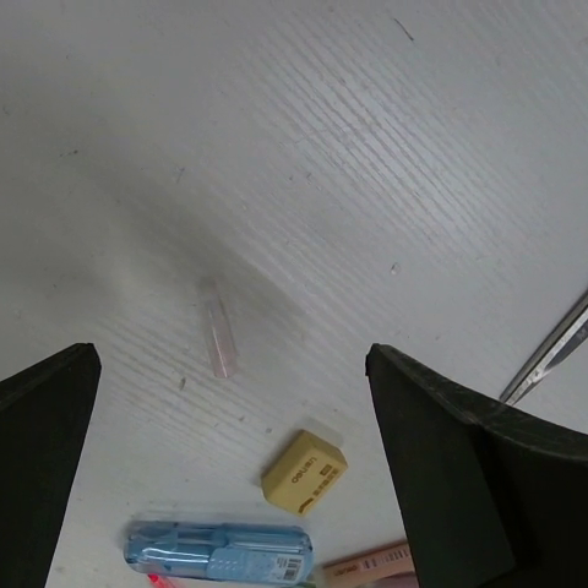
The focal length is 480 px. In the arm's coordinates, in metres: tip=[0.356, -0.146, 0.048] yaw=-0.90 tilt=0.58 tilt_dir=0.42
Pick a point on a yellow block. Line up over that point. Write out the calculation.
Yellow block: at (309, 468)
Going straight down, the gripper lands at: (221, 315)
Error right in the image ≈ 0.033 m
Error up in the image ≈ -0.067 m
Image right, in the arm's axes = (cos(yaw), sin(yaw)) = (cos(-0.90), sin(-0.90)) = (0.622, -0.783)
Image up, in the arm's axes = (-sin(yaw), cos(yaw)) = (0.783, 0.622)
Move = error right × image right + error up × image up = 0.033 × (0.622, -0.783) + (-0.067) × (0.783, 0.622) = (-0.032, -0.068) m
New position = tip + move = (0.356, -0.146) + (-0.032, -0.068) = (0.324, -0.214) m
Distance to move = √((-0.032)² + (-0.068)²) = 0.075 m
Already lined up (within 0.02 m)? 0.075 ≥ 0.02, so no
